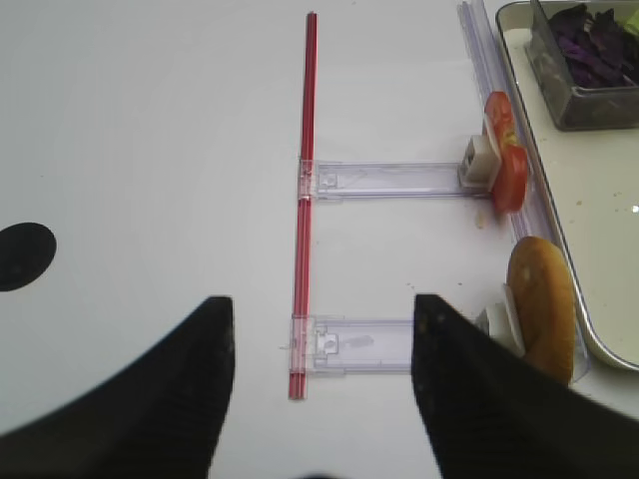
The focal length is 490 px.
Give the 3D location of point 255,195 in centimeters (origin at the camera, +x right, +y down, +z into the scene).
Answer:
(-5.5, -1.7, 40.4)

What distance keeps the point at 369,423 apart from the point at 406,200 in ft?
0.567

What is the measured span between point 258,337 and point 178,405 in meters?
0.266

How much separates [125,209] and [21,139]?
0.138 metres

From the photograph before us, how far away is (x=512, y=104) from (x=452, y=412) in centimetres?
41.1

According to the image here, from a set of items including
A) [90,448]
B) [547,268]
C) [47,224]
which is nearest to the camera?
[90,448]

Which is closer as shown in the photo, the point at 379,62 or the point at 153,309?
the point at 153,309

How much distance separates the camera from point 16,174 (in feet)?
1.398

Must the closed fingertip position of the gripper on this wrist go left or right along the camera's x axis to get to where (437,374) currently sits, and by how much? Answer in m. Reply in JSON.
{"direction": "right", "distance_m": 0.022}

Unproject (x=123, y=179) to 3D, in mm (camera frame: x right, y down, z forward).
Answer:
(-168, -31, 419)

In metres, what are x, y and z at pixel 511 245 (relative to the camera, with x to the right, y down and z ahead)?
(0.144, 0.023, 0.370)

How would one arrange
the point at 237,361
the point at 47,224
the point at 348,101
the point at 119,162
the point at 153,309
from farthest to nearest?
the point at 348,101
the point at 119,162
the point at 47,224
the point at 153,309
the point at 237,361

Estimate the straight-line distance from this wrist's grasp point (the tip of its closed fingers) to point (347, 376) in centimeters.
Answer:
21.6

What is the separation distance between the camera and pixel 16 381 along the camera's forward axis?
32.9cm

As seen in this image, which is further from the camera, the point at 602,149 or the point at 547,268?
the point at 602,149

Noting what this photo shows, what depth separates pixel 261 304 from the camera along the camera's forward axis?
0.351 m

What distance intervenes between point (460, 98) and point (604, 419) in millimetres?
424

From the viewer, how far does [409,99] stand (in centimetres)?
45.7

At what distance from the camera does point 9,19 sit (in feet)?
1.806

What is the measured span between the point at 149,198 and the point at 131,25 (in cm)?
23.9

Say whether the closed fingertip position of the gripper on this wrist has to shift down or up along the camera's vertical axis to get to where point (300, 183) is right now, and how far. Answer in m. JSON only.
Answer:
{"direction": "up", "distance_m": 0.056}

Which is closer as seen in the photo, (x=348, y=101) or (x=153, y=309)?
(x=153, y=309)

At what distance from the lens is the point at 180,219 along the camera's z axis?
1.293 ft

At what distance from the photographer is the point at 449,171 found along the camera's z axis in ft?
1.345

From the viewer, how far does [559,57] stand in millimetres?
421

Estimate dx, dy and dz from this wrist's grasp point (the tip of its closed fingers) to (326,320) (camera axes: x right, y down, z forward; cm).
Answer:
(0.3, 4.6, 22.2)

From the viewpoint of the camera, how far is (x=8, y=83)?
49.1 cm
